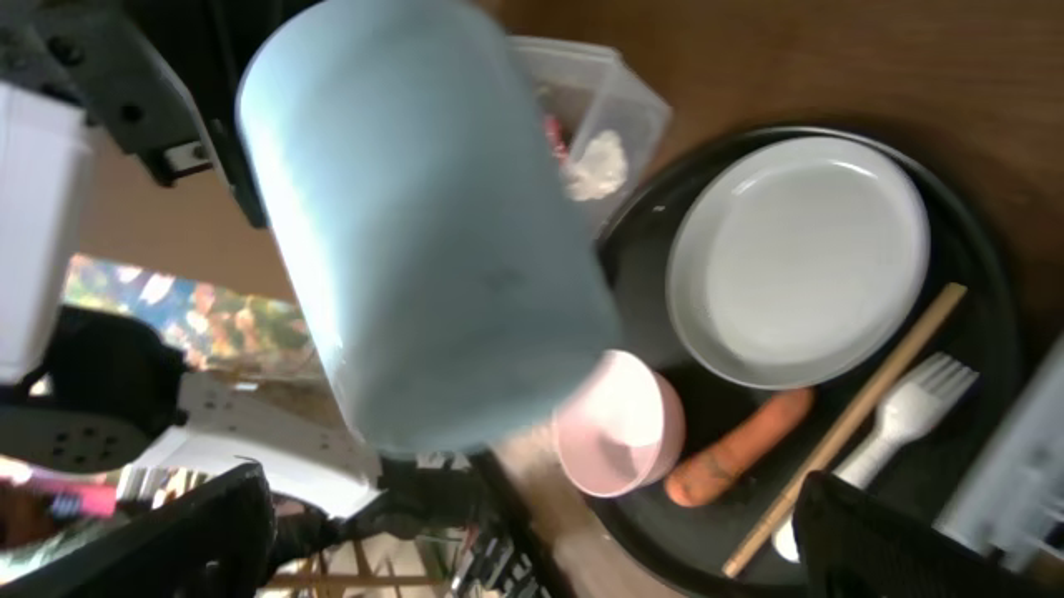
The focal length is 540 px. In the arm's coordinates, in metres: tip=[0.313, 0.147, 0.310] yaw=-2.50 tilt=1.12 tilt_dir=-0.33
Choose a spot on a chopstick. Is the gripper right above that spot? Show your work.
Chopstick: at (906, 349)
Going straight down, the gripper lands at: (980, 522)
Error right in the picture ≈ -0.010 m
Error up in the picture ≈ 0.097 m
Picture right, in the arm's axes = (cos(yaw), sin(yaw)) = (cos(-2.50), sin(-2.50)) = (-0.801, -0.598)
Picture up, in the arm's axes = (-sin(yaw), cos(yaw)) = (0.598, -0.801)
Move = error right × picture right + error up × picture up = -0.010 × (-0.801, -0.598) + 0.097 × (0.598, -0.801) = (0.066, -0.072) m
New position = tip + move = (0.313, 0.147) + (0.066, -0.072) = (0.379, 0.075) m
Length of the move = √(0.066² + (-0.072)²) = 0.098 m
Lined up (within 0.02 m)? 0.098 ≥ 0.02, so no
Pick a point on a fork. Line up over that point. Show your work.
Fork: at (928, 391)
Going straight down, the gripper lands at: (980, 522)
Error right in the picture ≈ -0.004 m
Error up in the picture ≈ 0.069 m
Picture right, in the arm's axes = (cos(yaw), sin(yaw)) = (cos(-2.50), sin(-2.50)) = (-0.801, -0.598)
Picture up, in the arm's axes = (-sin(yaw), cos(yaw)) = (0.598, -0.801)
Move = error right × picture right + error up × picture up = -0.004 × (-0.801, -0.598) + 0.069 × (0.598, -0.801) = (0.044, -0.053) m
New position = tip + move = (0.313, 0.147) + (0.044, -0.053) = (0.357, 0.094) m
Length of the move = √(0.044² + (-0.053)²) = 0.069 m
Already lined up (within 0.02 m)? 0.069 ≥ 0.02, so no
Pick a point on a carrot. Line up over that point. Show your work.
Carrot: at (707, 474)
Going straight down, the gripper lands at: (980, 522)
Error right in the picture ≈ -0.145 m
Error up in the picture ≈ 0.033 m
Picture right, in the arm's axes = (cos(yaw), sin(yaw)) = (cos(-2.50), sin(-2.50)) = (-0.801, -0.598)
Picture up, in the arm's axes = (-sin(yaw), cos(yaw)) = (0.598, -0.801)
Move = error right × picture right + error up × picture up = -0.145 × (-0.801, -0.598) + 0.033 × (0.598, -0.801) = (0.136, 0.060) m
New position = tip + move = (0.313, 0.147) + (0.136, 0.060) = (0.449, 0.207) m
Length of the move = √(0.136² + 0.060²) = 0.149 m
Already lined up (within 0.02 m)? 0.149 ≥ 0.02, so no
